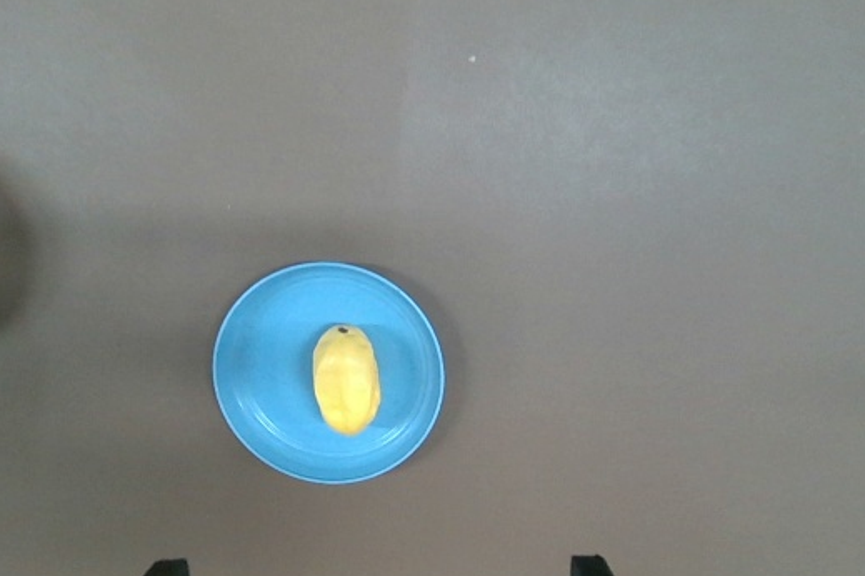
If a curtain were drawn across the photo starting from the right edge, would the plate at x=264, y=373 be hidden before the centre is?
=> no
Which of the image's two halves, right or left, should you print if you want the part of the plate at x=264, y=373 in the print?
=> left
